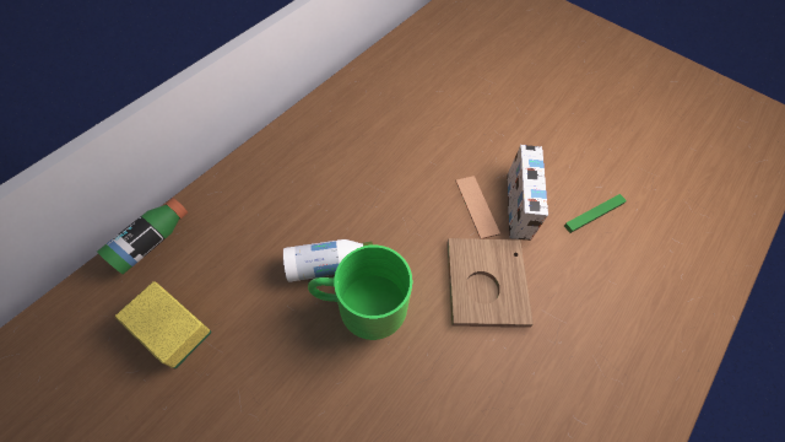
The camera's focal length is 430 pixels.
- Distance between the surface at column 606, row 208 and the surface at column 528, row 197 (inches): 6
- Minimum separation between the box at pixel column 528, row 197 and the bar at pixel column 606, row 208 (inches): 2
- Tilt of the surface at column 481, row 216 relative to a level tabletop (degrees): 0
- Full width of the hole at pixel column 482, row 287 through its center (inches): 2
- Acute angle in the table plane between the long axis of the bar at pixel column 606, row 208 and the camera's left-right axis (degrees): 29
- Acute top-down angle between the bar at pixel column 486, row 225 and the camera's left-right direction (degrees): 74
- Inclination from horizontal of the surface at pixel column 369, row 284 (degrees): 1
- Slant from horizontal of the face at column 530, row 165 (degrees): 0
